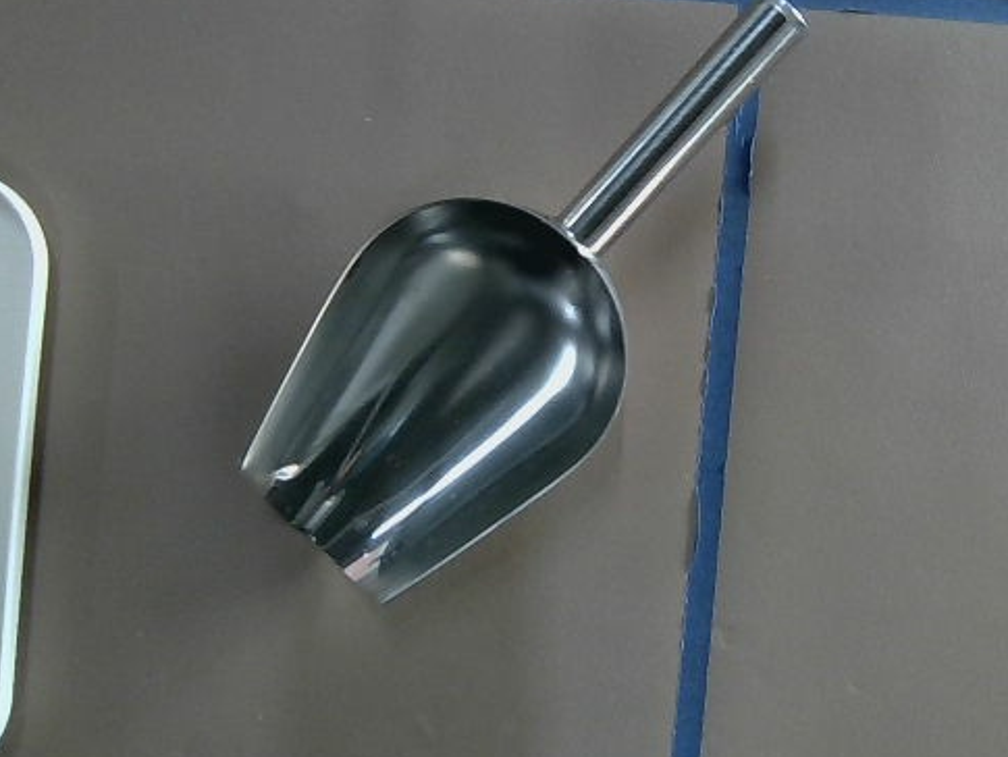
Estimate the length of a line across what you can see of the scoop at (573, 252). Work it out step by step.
Real size ≈ 23.7 cm
Edge pixels: (297, 529), (804, 22)
Apparent size = √((804 - 297)² + (529 - 22)²) = 717 px
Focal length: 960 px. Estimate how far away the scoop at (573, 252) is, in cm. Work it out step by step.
Depth = focal length × real size / apparent size = 960 × 23.7 / 717 = 31.7 cm
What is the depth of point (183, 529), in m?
0.347
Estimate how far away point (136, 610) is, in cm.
34.8
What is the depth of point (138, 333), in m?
0.347
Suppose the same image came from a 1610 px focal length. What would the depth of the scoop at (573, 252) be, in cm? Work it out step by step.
Depth = focal length × real size / apparent size = 1610 × 23.7 / 717 = 53.2 cm
